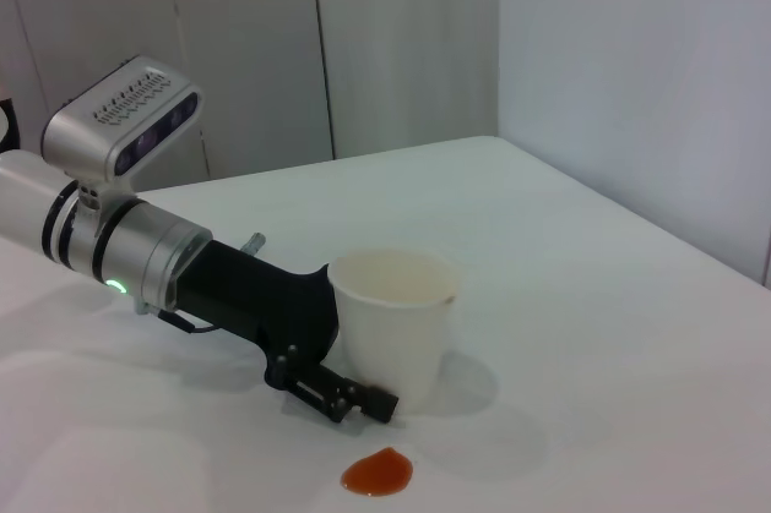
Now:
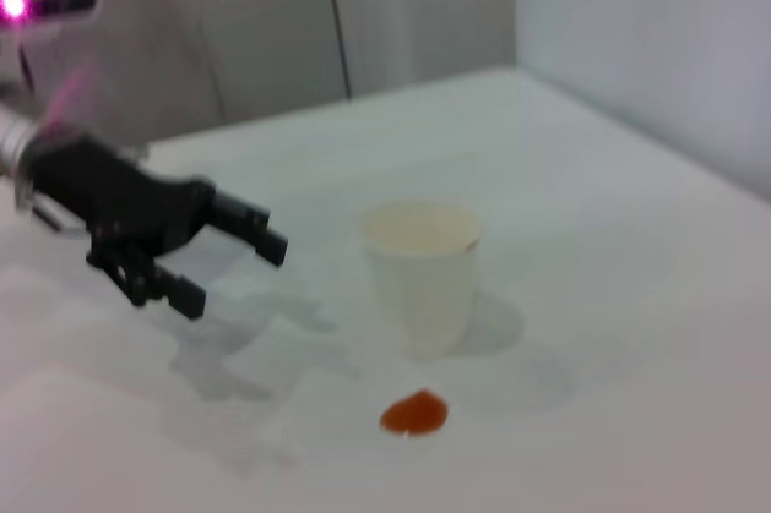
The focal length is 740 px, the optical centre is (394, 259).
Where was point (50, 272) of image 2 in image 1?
[9, 311]
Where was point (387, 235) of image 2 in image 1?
[360, 285]
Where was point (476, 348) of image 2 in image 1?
[446, 407]
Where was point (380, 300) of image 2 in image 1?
[349, 352]
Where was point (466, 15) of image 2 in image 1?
[451, 83]
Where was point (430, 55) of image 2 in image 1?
[415, 120]
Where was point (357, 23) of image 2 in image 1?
[345, 87]
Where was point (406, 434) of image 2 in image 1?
[368, 494]
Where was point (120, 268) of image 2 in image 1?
moved
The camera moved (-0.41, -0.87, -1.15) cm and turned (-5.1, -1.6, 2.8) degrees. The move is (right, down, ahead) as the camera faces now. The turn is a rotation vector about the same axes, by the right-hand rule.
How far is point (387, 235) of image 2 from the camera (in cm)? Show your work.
Same point in image 1: (360, 285)
Lens distortion: small
With the camera's turn undone = (360, 285) rotated by (5.1, 1.6, -2.8) degrees = (380, 220)
Shift in y = 220 - 235 = -15 px
Pixels from centre = 220 - 259 = -39 px
Depth = (focal length * move down - pixels from centre * move ahead) / shift = (740 * (-0.87) - (-39) * (-1.15)) / (-15) = (-643.8 - 44.85) / (-15) = -688.65 / (-15) = 45.9 cm
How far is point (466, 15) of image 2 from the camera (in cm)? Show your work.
Same point in image 1: (451, 83)
Lens distortion: small
With the camera's turn undone = (451, 83) rotated by (5.1, 1.6, -2.8) degrees = (463, 8)
Shift in y = 8 - 15 = -7 px, too small to triangulate
Estimated depth ~ 111.7 cm
